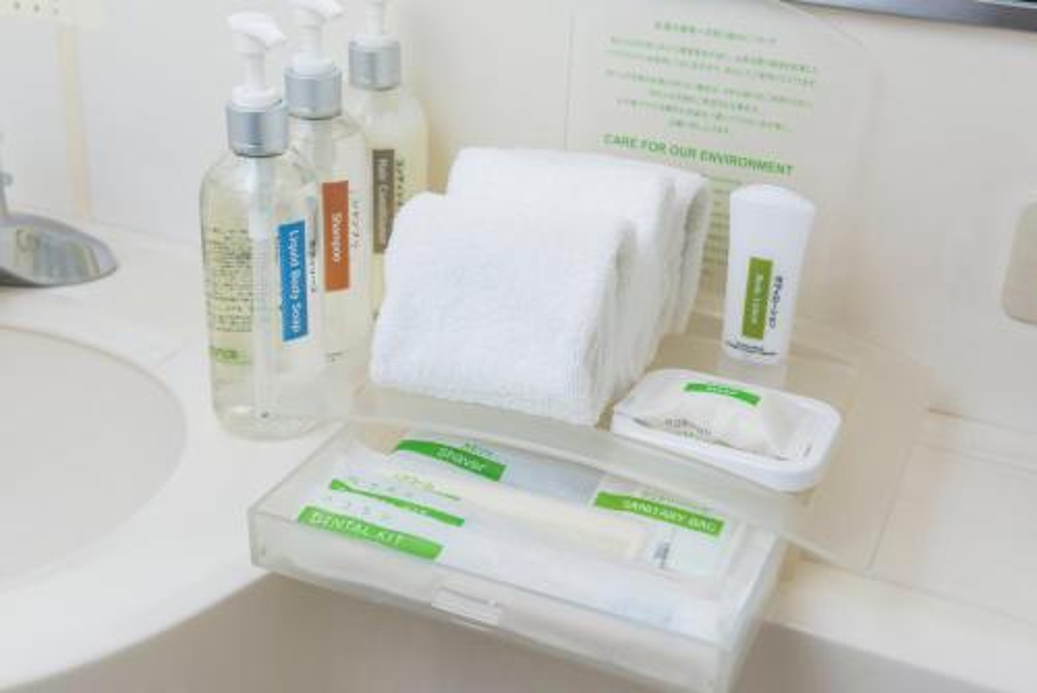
The estimated length of the wrapped white soap at 731,426 is 8.2 centimetres.
In real life, the pump dispenser nozzle at 254,92 is about 5.4 centimetres long.
In real life, the clear plastic bottle at 262,262 is about 16.9 centimetres long.
